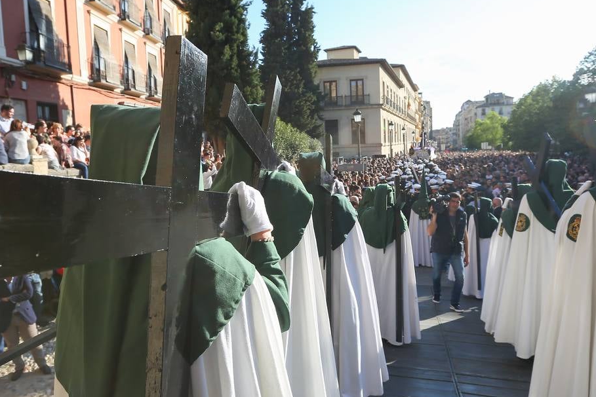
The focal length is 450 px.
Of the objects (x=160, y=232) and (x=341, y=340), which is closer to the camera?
(x=160, y=232)

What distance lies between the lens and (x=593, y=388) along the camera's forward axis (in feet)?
10.2

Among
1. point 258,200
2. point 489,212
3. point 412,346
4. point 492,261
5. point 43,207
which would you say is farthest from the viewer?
point 489,212

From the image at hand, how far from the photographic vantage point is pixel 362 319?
13.3 feet

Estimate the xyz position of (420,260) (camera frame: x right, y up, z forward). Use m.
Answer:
(2.71, -1.36, 10.14)

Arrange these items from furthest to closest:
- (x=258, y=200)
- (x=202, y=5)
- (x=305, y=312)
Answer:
(x=202, y=5) > (x=305, y=312) > (x=258, y=200)

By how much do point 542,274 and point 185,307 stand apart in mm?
4541

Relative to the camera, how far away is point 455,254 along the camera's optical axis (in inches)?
276

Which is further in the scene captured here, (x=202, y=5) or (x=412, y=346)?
(x=202, y=5)

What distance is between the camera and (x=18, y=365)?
519 cm

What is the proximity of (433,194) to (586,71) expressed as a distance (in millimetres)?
26959

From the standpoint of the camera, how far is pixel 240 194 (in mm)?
1840

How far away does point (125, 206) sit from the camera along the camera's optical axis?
103 centimetres

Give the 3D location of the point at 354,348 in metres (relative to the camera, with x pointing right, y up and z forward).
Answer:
(0.46, -1.24, 3.79)

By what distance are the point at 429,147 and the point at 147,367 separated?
3682cm

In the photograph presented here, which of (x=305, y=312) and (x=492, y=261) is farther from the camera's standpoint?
(x=492, y=261)

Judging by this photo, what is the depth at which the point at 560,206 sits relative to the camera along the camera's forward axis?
16.4 feet

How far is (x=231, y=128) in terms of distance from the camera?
198cm

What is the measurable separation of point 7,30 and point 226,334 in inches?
644

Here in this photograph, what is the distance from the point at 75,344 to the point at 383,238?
472cm

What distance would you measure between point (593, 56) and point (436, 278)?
32.3 meters

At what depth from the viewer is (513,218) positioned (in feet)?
19.4

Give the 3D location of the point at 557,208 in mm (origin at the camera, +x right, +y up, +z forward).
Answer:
(2713, -100, 4803)
